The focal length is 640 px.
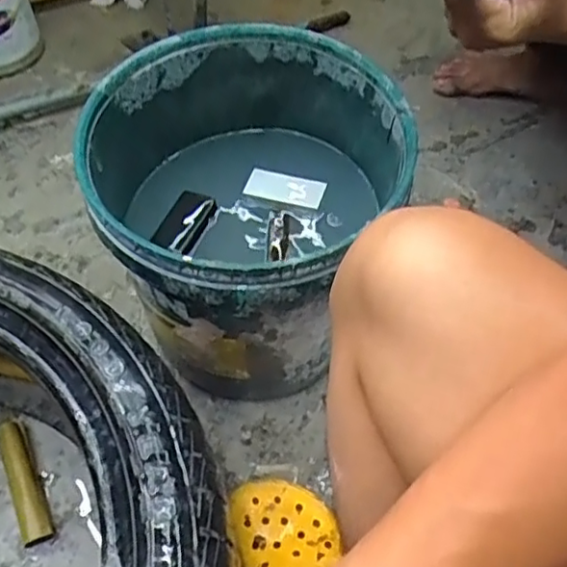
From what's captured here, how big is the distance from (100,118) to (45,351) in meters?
0.228

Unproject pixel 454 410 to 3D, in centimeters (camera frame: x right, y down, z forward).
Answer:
(9.0, 6.6, 33.4)

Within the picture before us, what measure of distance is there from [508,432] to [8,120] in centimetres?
99.6

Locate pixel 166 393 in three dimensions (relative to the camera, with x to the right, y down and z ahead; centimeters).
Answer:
(-9.6, 9.0, 52.8)

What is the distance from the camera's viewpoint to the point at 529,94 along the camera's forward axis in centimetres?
110.7

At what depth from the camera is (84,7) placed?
1177 mm

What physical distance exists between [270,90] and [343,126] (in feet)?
0.308

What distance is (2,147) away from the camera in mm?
1024

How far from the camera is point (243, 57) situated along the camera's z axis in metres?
0.681

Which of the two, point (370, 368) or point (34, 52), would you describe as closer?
point (370, 368)

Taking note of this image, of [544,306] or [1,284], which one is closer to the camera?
[544,306]

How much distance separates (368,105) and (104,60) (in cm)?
66.7

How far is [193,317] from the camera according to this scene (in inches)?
23.72

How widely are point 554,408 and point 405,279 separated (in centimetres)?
10.1

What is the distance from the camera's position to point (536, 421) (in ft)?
0.890

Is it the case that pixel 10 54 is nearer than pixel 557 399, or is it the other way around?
pixel 557 399

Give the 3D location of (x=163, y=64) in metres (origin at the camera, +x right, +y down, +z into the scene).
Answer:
(-0.122, -0.223, 0.651)

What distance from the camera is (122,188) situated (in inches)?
28.14

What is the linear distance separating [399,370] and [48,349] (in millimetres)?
328

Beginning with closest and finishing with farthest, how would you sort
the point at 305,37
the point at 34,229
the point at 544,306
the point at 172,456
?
the point at 544,306 → the point at 172,456 → the point at 305,37 → the point at 34,229

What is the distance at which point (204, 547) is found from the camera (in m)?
0.460

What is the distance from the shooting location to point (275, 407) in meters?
0.777

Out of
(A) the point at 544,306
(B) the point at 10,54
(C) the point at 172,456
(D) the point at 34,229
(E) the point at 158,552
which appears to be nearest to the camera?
(A) the point at 544,306
